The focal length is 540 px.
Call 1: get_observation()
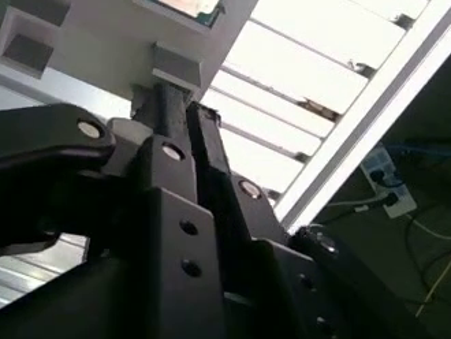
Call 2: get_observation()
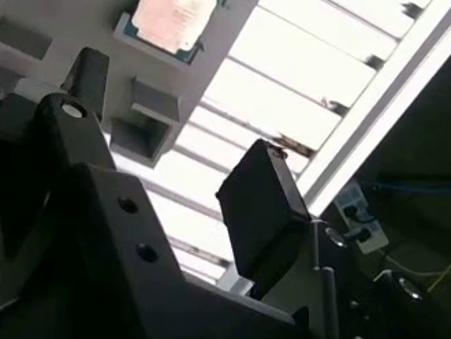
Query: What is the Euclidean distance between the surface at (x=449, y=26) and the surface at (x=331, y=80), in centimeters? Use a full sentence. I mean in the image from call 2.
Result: The segment joining the surface at (x=449, y=26) and the surface at (x=331, y=80) has a length of 8.1 centimetres.
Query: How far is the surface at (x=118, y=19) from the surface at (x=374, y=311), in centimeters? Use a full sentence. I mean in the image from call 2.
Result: The 3D distance between the surface at (x=118, y=19) and the surface at (x=374, y=311) comes to 28.2 centimetres.
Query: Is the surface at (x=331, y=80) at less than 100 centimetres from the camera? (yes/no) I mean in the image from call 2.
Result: Yes.
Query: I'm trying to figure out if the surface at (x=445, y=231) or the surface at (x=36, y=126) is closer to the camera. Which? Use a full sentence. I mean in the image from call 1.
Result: Of the surface at (x=445, y=231) and the surface at (x=36, y=126), nearest the camera position is the surface at (x=36, y=126).
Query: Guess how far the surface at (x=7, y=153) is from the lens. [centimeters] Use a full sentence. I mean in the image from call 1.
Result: By my estimate, the surface at (x=7, y=153) is 8.8 centimetres from the camera.
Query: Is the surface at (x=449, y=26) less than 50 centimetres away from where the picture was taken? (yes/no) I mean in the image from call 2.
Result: Yes.
